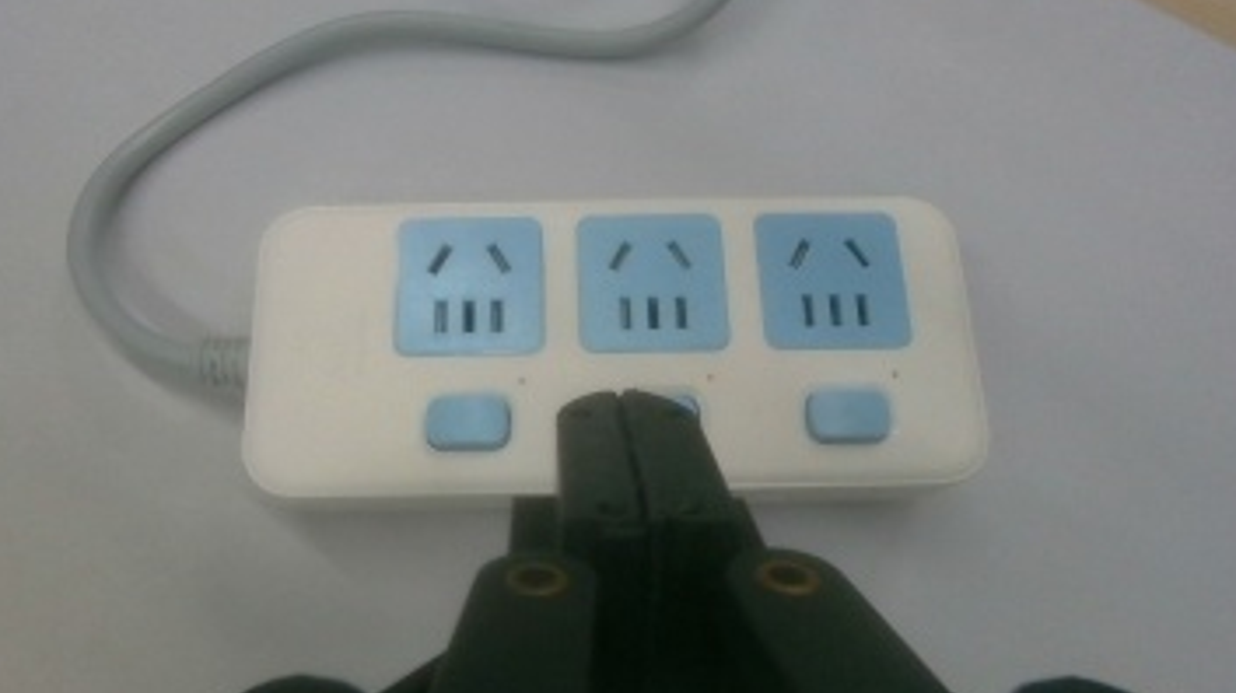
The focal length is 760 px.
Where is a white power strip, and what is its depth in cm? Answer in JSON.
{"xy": [607, 341], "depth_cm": 17.2}
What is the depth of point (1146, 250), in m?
0.213
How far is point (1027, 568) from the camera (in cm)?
19.1
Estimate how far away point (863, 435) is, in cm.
16.6
